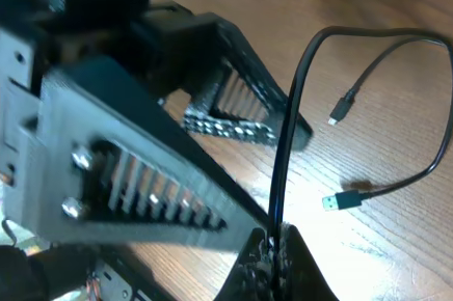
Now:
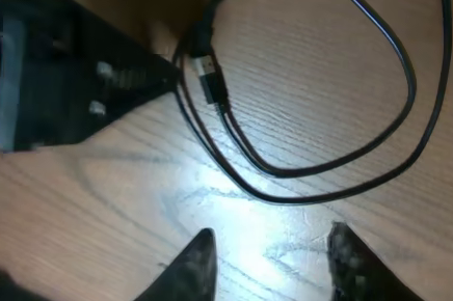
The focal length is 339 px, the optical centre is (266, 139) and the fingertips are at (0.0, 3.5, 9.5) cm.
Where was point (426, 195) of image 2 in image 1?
out of view
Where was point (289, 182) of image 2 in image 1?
[402, 243]
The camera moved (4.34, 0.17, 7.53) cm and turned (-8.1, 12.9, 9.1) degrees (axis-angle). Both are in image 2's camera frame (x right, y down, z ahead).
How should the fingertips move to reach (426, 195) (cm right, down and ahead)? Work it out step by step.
In image 1: out of view, so can't triangulate
Depth by eye ≈ 23.3 cm
Right of the camera = (x − centre x) × depth / focal length = (426 − 266) × 23.3 / 339 = 11.0 cm
Down from the camera = (y − centre y) × depth / focal length = (195 − 139) × 23.3 / 339 = 3.8 cm
From the fingertips = (right, down, depth) − fingertips = (11.0, 3.8, 23.3) − (0.0, 3.5, 9.5) = (11.0, 0.3, 13.8) cm
Would closing now pinch that exact spot? no
